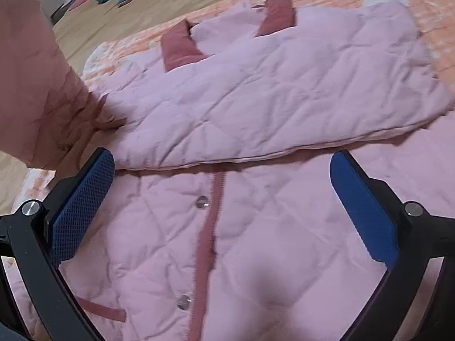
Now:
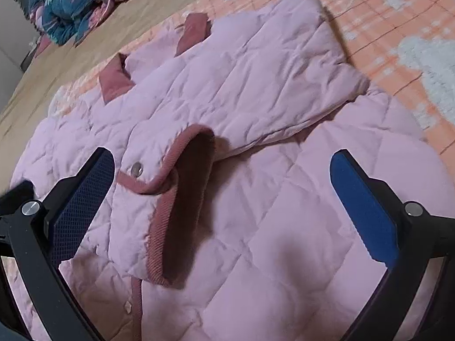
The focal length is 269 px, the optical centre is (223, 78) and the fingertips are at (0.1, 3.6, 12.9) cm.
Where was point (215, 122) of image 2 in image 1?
[319, 110]
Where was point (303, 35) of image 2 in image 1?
[407, 44]
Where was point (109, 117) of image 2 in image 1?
[177, 83]
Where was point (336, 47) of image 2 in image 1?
[432, 62]
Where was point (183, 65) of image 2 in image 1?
[276, 45]
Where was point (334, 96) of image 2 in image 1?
[434, 107]
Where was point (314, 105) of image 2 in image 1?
[418, 111]
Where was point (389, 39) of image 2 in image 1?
out of view
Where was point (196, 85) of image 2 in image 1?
[297, 68]
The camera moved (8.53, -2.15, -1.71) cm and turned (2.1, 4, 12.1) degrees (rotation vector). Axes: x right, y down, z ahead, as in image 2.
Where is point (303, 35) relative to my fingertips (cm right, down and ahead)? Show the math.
In image 1: (407, 44)
Lens distortion: too large to triangulate
Estimated depth ≈ 27.2 cm
Right of the camera ≈ 8.5 cm
Down from the camera ≈ -4.5 cm
Offset = (right, down, depth) - fingertips = (8.5, -4.5, 27.2) - (0.1, 3.6, 12.9) = (8.4, -8.1, 14.3) cm
Is that point where the fingertips would close? no
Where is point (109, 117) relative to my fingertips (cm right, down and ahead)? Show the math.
In image 1: (177, 83)
Lens distortion: too large to triangulate
Estimated depth ≈ 32.5 cm
Right of the camera ≈ -14.8 cm
Down from the camera ≈ 5.1 cm
Offset = (right, down, depth) - fingertips = (-14.8, 5.1, 32.5) - (0.1, 3.6, 12.9) = (-14.9, 1.5, 19.6) cm
Is that point where the fingertips would close? no
